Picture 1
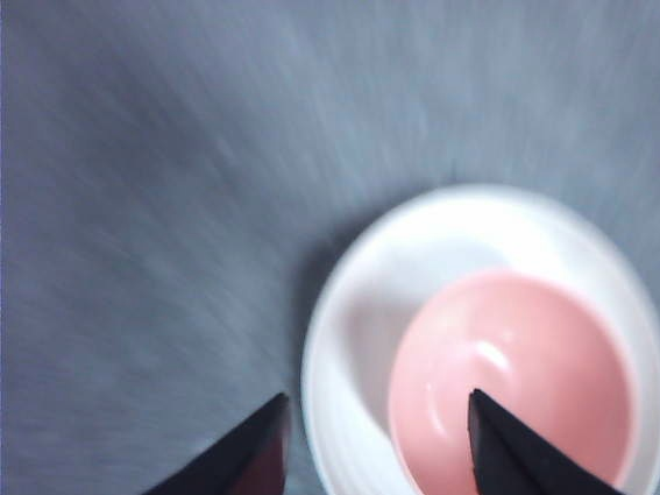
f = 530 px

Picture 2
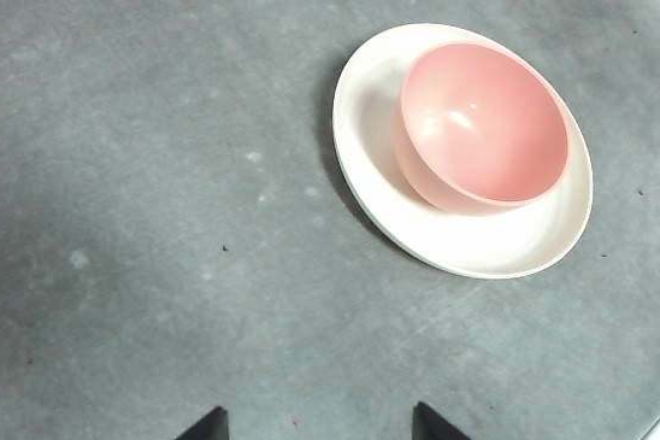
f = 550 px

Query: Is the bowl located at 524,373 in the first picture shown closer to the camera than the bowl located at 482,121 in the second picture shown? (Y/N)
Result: Y
